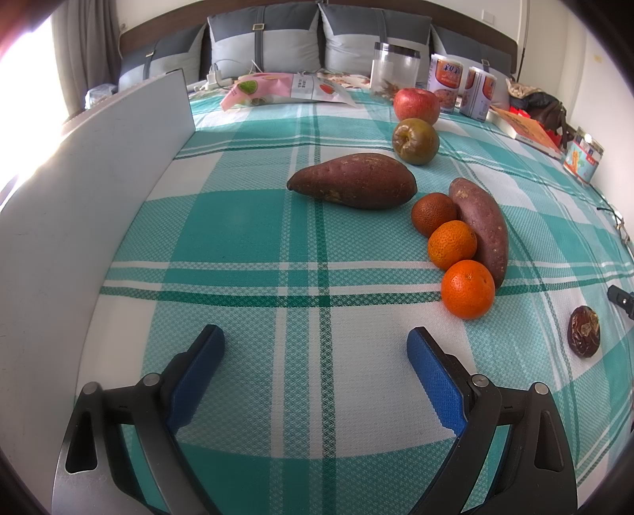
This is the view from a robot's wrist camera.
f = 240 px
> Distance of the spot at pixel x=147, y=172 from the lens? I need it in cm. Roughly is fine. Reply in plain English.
The distance from the camera to the spot at pixel x=147, y=172 is 18 cm.
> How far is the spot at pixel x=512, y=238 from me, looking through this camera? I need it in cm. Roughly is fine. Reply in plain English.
The spot at pixel x=512, y=238 has a depth from the camera of 15 cm.
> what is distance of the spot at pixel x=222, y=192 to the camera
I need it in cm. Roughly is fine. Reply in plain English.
Measured from the camera, the spot at pixel x=222, y=192 is 18 cm away.
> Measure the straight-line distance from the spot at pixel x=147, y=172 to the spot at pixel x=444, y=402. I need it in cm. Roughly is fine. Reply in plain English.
Taking depth into account, the spot at pixel x=147, y=172 and the spot at pixel x=444, y=402 are 27 cm apart.
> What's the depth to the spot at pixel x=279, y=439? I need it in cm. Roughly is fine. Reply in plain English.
Measured from the camera, the spot at pixel x=279, y=439 is 8 cm away.
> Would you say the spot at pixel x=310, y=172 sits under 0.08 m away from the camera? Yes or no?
No
